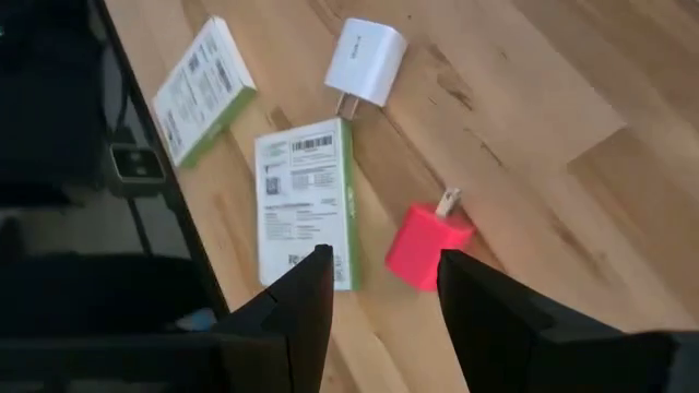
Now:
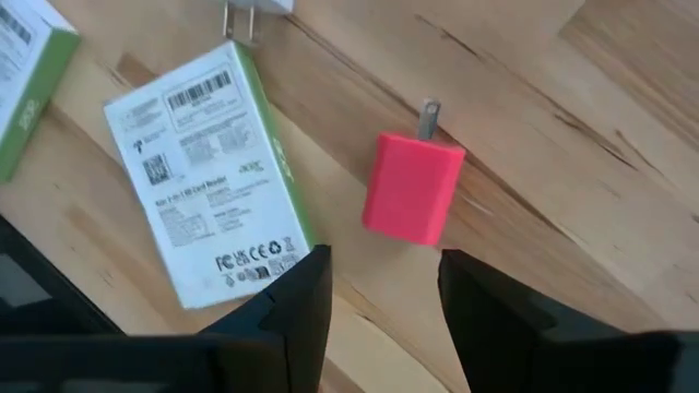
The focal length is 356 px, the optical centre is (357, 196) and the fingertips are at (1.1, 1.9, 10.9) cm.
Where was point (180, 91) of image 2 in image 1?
[301, 140]
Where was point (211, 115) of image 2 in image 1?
[314, 160]
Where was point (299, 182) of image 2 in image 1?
[358, 221]
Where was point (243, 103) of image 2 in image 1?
[335, 158]
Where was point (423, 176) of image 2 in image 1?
[429, 240]
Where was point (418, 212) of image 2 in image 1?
[421, 265]
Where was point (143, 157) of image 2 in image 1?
[267, 176]
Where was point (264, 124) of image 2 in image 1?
[344, 176]
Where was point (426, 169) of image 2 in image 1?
[434, 239]
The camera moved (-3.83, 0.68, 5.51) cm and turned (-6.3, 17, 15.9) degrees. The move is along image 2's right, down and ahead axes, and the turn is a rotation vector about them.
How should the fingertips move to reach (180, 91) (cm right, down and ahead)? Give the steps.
In image 1: (301, 140)
Lens distortion: small
Corrected for the turn = (301, 140) rotated by (6.3, -17, -15.9) degrees = (161, 127)
Disparity in y = 127 - 91 = 36 px
Pixels from centre = 127 - 196 = -69 px
Depth = (focal length * move down - pixels from centre * move ahead) / disparity = (356 * 0.68 - (-69) * 5.51) / 36 = (242.08 - (-380.19)) / 36 = 622.27 / 36 = 17.3 cm
Right of the camera = (x - centre x) * depth / focal length = (180 - 357) * 17.3 / 356 = -8.6 cm
Down from the camera = (y - centre y) * depth / focal length = (91 - 196) * 17.3 / 356 = -5.1 cm
From the fingertips = (right, down, depth) - fingertips = (-8.6, -5.1, 17.3) - (1.1, 1.9, 10.9) = (-9.7, -7.0, 6.4) cm
Between the fingers? no
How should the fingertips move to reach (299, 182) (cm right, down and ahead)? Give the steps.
In image 1: (358, 221)
Lens distortion: small
Corrected for the turn = (358, 221) rotated by (6.3, -17, -15.9) degrees = (252, 196)
Disparity in x = 252 - 299 = -47 px
Pixels from centre = 252 - 357 = -105 px
Depth = (focal length * move right - pixels from centre * move ahead) / disparity = (356 * (-3.83) - (-105) * 5.51) / (-47) = (-1363.48 - (-578.55)) / (-47) = -784.93 / (-47) = 16.7 cm
Right of the camera = (x - centre x) * depth / focal length = (299 - 357) * 16.7 / 356 = -2.7 cm
Down from the camera = (y - centre y) * depth / focal length = (182 - 196) * 16.7 / 356 = -0.7 cm
From the fingertips = (right, down, depth) - fingertips = (-2.7, -0.7, 16.7) - (1.1, 1.9, 10.9) = (-3.8, -2.6, 5.8) cm
Between the fingers? no
